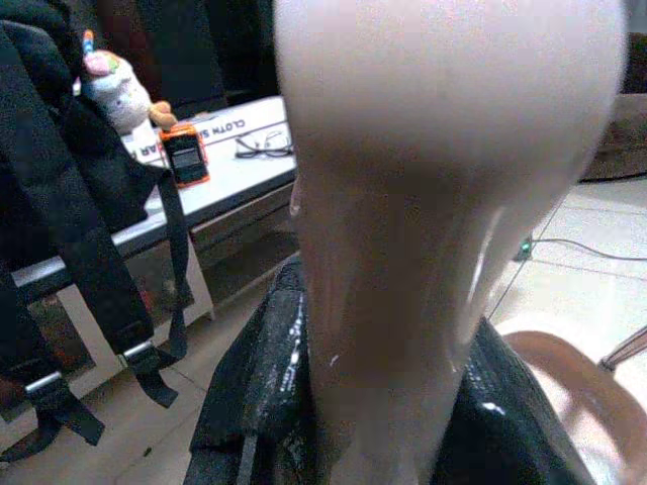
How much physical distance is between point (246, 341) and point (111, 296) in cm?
34.8

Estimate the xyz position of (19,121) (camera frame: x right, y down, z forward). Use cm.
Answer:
(-23.3, -9.2, 31.0)

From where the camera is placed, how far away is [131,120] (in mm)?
502

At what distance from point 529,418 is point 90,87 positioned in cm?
52.6

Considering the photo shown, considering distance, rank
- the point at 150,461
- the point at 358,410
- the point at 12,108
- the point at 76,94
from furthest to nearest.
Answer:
the point at 150,461
the point at 76,94
the point at 12,108
the point at 358,410

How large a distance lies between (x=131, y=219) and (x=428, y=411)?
19.01 inches

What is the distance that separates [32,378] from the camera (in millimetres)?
352

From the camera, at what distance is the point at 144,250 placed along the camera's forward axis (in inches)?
18.31

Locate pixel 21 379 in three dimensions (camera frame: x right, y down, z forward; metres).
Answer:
(-0.258, 0.117, 0.346)

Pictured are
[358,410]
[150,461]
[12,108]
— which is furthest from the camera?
[150,461]

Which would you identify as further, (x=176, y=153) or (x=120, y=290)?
(x=176, y=153)

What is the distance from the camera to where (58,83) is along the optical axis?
0.353m

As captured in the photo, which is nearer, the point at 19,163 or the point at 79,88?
the point at 19,163

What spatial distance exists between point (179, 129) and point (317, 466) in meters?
0.599

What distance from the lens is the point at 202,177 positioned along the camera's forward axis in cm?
61.8

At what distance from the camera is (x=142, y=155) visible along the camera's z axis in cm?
53.4

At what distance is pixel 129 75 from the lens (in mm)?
494

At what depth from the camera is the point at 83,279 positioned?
0.345 m

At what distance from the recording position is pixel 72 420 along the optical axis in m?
0.383

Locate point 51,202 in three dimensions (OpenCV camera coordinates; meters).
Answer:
(-0.220, -0.032, 0.326)

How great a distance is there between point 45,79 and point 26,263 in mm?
175

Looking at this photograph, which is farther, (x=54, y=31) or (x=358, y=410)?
(x=54, y=31)

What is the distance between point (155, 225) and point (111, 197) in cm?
5.5
